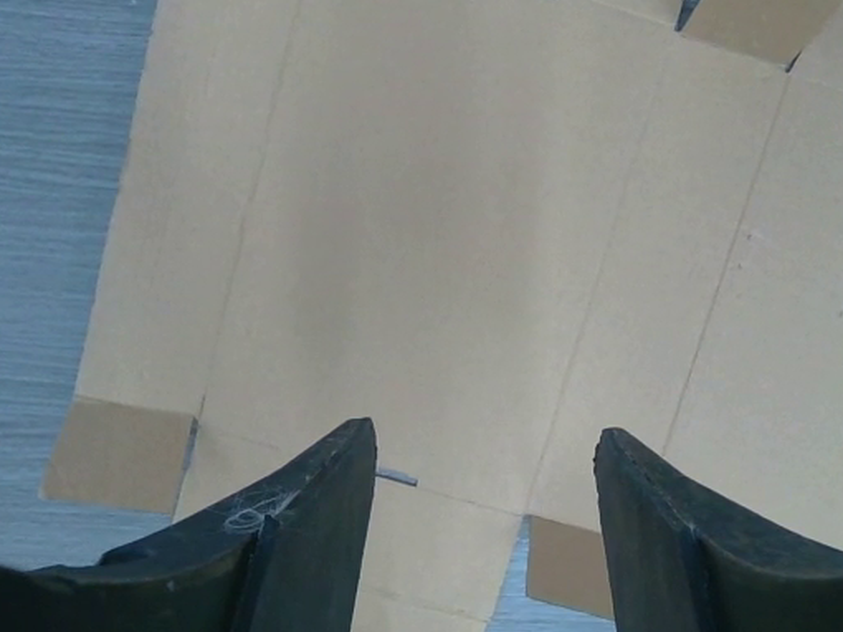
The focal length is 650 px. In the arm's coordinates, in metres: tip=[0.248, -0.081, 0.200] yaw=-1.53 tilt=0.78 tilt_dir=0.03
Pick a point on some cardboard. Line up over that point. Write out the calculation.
Cardboard: pixel (438, 201)
Going straight down, the gripper lands at: (476, 351)
Offset right in the picture ≈ -0.020 m
Offset up in the picture ≈ 0.077 m
Picture right, in the arm's axes = (cos(yaw), sin(yaw)) = (cos(-1.53), sin(-1.53)) = (0.041, -0.999)
Picture up, in the arm's axes = (-sin(yaw), cos(yaw)) = (0.999, 0.041)
Move = offset right · picture right + offset up · picture up = -0.020 · (0.041, -0.999) + 0.077 · (0.999, 0.041) = (0.076, 0.023) m
New position = tip + move = (0.248, -0.081) + (0.076, 0.023) = (0.324, -0.058) m
Distance to move = √(0.076² + 0.023²) = 0.079 m
Already lined up (within 0.02 m)? 0.079 ≥ 0.02, so no
